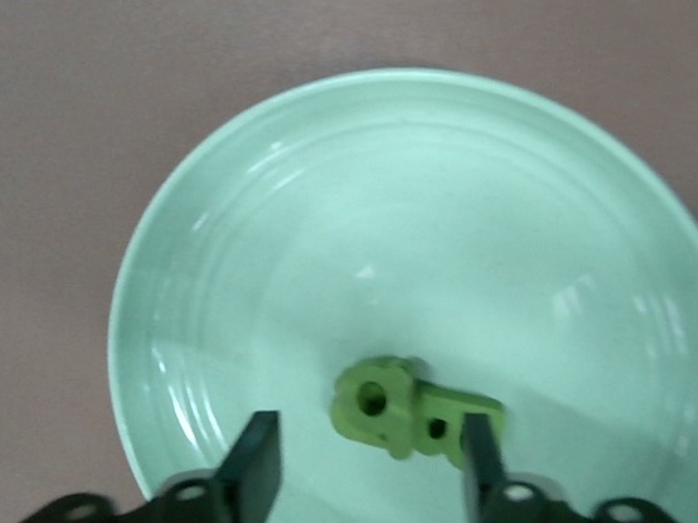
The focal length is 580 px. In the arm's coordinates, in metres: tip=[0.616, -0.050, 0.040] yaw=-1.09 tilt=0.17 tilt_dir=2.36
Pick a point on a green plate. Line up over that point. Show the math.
Green plate: pixel (441, 218)
Going straight down, the gripper lands at: (383, 430)
Offset right in the image ≈ 0.018 m
Offset up in the image ≈ 0.066 m
Image right, in the arm's axes = (cos(yaw), sin(yaw)) = (cos(-1.09), sin(-1.09)) = (0.462, -0.887)
Image up, in the arm's axes = (-sin(yaw), cos(yaw)) = (0.887, 0.462)
Move = offset right * image right + offset up * image up = 0.018 * (0.462, -0.887) + 0.066 * (0.887, 0.462) = (0.067, 0.015) m
New position = tip + move = (0.616, -0.050) + (0.067, 0.015) = (0.683, -0.035) m
Length of the move = sqrt(0.067^2 + 0.015^2) = 0.069 m
Lined up to begin with (within 0.02 m)? 0.069 >= 0.02, so no
